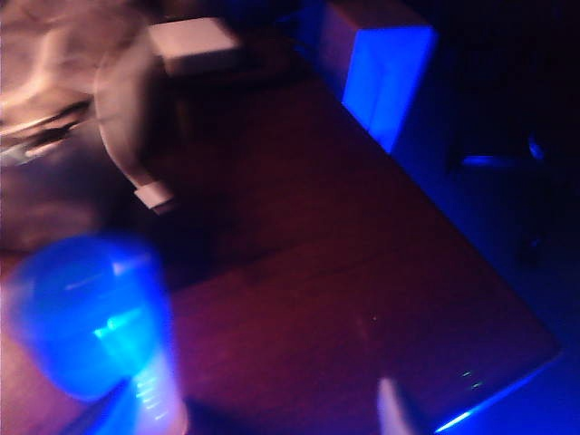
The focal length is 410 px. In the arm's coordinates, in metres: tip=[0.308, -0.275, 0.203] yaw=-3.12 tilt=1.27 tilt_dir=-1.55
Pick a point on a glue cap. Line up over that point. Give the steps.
Glue cap: pixel (86, 321)
Where the gripper would land: below the picture
Error right in the picture ≈ -0.055 m
Error up in the picture ≈ 0.025 m
Picture right, in the arm's axes = (cos(yaw), sin(yaw)) = (cos(-3.12), sin(-3.12)) = (-1.000, -0.022)
Picture up, in the arm's axes = (-sin(yaw), cos(yaw)) = (0.022, -1.000)
Move = error right × picture right + error up × picture up = -0.055 × (-1.000, -0.022) + 0.025 × (0.022, -1.000) = (0.056, -0.024) m
Target = tip + move = (0.308, -0.275) + (0.056, -0.024) = (0.364, -0.299) m
Distance to move = √(0.056² + (-0.024)²) = 0.061 m
Lined up before the move (within 0.02 m)? 0.061 ≥ 0.02, so no
